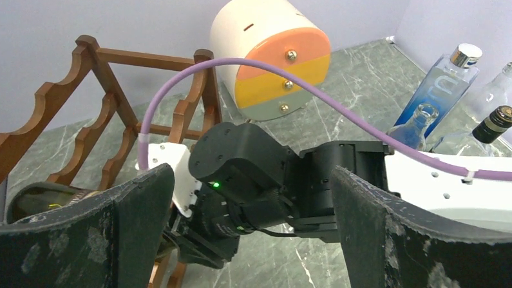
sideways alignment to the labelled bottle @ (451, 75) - Right: 0.290 m
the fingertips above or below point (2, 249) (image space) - Above
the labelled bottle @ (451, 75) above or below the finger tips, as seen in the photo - Above
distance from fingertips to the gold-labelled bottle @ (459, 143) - 0.427 m
